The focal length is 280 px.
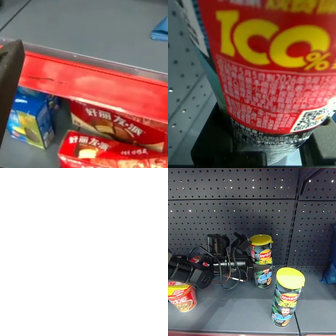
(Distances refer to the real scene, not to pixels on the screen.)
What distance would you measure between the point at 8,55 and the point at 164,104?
19.2 cm

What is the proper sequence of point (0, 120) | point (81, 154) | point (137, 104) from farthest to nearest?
point (81, 154) > point (137, 104) > point (0, 120)

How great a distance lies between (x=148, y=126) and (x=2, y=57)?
0.483 metres

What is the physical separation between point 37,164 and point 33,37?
0.400 m

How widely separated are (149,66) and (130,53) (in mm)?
26

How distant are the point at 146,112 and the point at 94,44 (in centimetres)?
8.9

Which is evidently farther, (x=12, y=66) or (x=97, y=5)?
(x=97, y=5)

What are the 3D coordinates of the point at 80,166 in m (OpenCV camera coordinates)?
(-0.005, 0.154, 0.543)

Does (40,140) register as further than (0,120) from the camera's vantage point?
Yes

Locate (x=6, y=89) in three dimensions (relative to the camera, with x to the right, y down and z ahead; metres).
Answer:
(-0.028, 0.002, 0.104)

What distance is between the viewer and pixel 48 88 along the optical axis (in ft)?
1.013

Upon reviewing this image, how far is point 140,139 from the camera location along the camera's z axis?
584 mm

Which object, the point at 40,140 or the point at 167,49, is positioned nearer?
the point at 167,49

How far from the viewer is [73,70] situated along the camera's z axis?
29.1cm

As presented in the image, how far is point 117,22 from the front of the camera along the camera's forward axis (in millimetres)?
318

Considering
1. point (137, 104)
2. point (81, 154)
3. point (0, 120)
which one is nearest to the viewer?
point (0, 120)

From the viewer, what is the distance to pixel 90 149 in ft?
1.753

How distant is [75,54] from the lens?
290 millimetres

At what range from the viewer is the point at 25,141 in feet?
2.187

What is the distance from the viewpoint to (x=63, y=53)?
295 mm

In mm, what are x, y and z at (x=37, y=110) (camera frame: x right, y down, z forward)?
(-92, 53, 586)

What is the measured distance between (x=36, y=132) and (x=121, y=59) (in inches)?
15.31

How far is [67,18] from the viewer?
0.330 m
